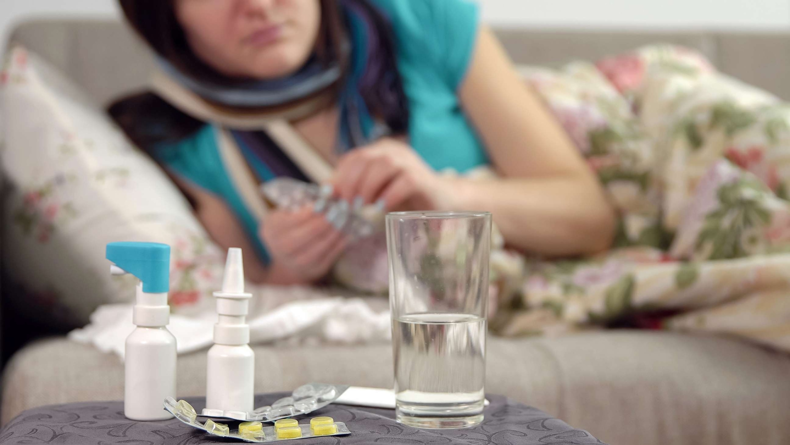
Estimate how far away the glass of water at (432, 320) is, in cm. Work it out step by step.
Edges: (438, 212), (438, 427)
Actual size ≈ 13.4 cm
Size in the image = 427 - 212 = 215 px
Focal length ≈ 2020 px
Depth = focal length * actual size / size in the image = 2020 * 13.4 / 215 = 125.9 cm
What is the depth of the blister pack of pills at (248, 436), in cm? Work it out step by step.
Edges: (164, 407), (349, 434)
Actual size ≈ 11.3 cm
Size in the image = sqrt((349 - 164)^2 + (434 - 407)^2) = 187 px
Depth = focal length * actual size / size in the image = 2020 * 11.3 / 187 = 122.1 cm
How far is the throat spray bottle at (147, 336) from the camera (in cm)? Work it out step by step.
Edges: (135, 242), (147, 421)
Actual size ≈ 11.2 cm
Size in the image = sqrt((147 - 135)^2 + (421 - 242)^2) = 179 px
Depth = focal length * actual size / size in the image = 2020 * 11.2 / 179 = 126.4 cm
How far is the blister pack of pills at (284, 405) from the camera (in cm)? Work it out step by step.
Edges: (210, 416), (344, 385)
Actual size ≈ 8.7 cm
Size in the image = sqrt((344 - 210)^2 + (416 - 385)^2) = 138 px
Depth = focal length * actual size / size in the image = 2020 * 8.7 / 138 = 127.3 cm
